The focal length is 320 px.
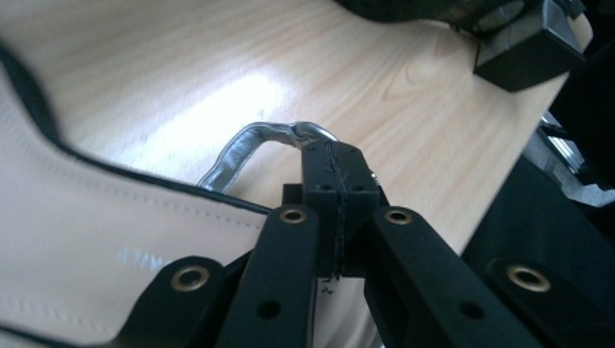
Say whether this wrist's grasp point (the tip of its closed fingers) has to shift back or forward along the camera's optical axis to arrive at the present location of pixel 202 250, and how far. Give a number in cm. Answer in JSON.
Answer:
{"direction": "forward", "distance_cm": 2.5}

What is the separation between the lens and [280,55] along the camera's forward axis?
7.02 inches

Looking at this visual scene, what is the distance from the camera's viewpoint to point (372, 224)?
0.258 feet

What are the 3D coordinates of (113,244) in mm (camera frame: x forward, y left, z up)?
(120, 74, -27)

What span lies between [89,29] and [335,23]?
0.136m

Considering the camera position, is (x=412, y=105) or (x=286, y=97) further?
(x=412, y=105)

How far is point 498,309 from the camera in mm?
51

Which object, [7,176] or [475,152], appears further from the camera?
[475,152]

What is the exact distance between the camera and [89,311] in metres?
0.111

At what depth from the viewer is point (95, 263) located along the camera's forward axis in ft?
0.380

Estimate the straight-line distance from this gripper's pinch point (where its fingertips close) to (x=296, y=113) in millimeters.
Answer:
70

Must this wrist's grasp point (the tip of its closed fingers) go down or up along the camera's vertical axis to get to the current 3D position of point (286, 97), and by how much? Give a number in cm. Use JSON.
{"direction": "up", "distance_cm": 3.7}

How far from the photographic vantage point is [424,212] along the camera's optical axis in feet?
0.617

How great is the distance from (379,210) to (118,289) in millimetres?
102

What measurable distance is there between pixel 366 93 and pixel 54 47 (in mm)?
158

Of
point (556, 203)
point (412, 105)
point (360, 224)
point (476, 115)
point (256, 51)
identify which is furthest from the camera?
point (556, 203)

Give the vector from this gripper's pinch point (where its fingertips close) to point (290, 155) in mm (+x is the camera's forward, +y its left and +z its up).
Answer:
(55, 13, 5)

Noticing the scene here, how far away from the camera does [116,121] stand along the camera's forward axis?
13.3cm

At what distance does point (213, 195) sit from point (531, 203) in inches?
9.91

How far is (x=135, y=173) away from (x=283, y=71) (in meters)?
0.093

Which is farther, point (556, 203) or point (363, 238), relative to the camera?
point (556, 203)

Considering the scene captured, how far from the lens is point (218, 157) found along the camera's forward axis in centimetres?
14.6

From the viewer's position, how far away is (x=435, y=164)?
204mm

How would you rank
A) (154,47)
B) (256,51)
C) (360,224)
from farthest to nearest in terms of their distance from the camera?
(256,51)
(154,47)
(360,224)

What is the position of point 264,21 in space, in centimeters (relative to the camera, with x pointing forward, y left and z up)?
(18.1, 2.5, 8.8)

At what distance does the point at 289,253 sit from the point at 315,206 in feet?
0.077

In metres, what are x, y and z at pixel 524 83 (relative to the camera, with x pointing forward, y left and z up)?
(0.247, -0.171, 0.072)
